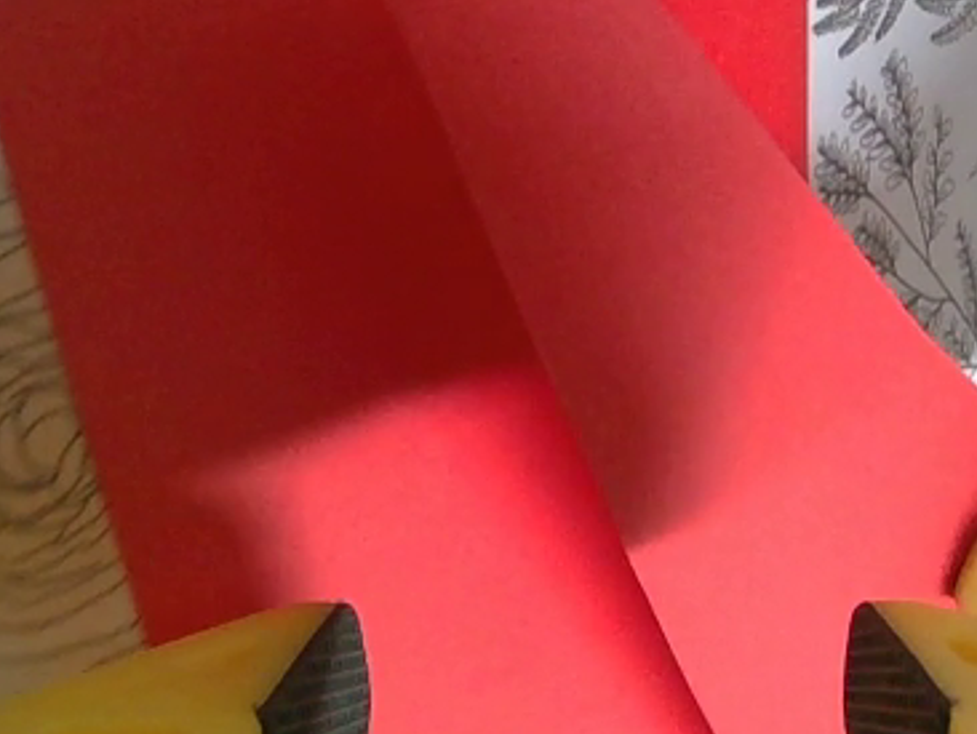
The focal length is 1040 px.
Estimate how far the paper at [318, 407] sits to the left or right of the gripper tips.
2.6 cm to the left.
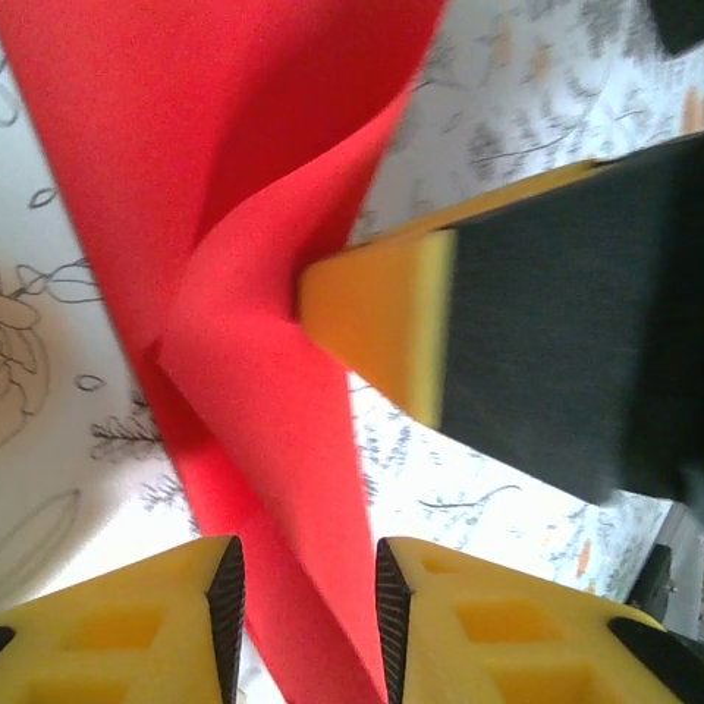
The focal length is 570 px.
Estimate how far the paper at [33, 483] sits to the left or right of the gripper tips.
4.4 cm to the left.
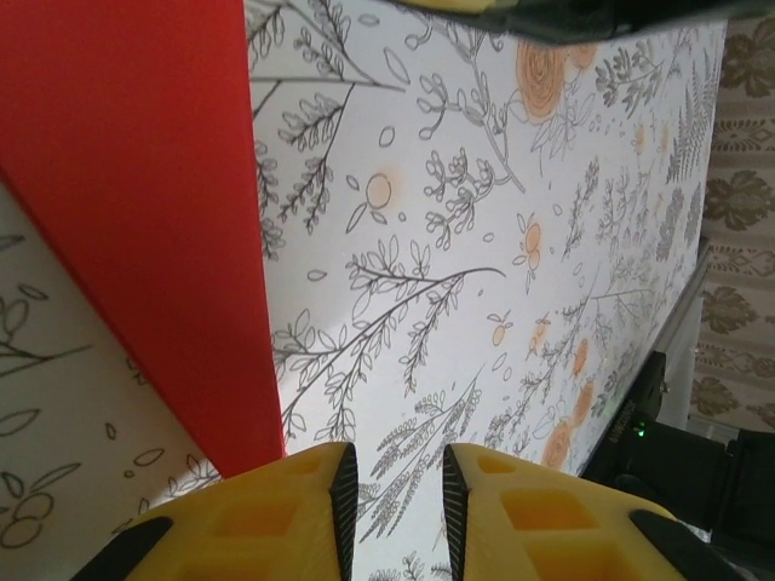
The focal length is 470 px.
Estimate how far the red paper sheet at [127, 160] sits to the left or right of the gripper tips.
4.4 cm to the left.
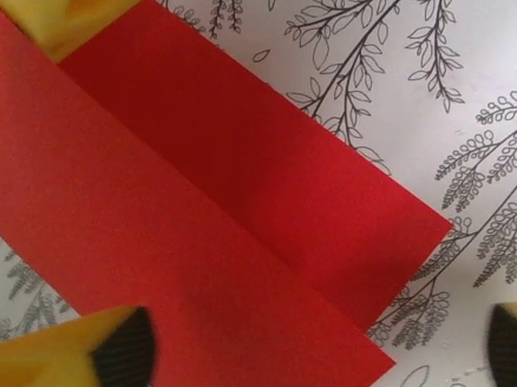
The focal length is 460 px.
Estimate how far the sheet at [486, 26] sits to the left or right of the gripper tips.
4.3 cm to the right.
